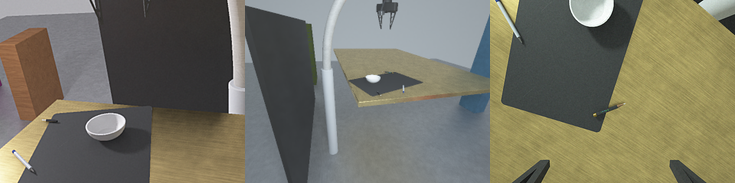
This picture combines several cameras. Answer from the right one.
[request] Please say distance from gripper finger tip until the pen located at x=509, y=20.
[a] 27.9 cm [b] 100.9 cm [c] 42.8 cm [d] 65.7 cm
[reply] c
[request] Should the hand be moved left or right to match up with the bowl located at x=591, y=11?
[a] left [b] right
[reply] a
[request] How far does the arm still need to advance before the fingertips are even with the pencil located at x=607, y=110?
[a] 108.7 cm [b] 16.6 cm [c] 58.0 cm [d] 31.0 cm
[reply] d
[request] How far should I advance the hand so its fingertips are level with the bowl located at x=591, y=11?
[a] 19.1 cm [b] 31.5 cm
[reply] b
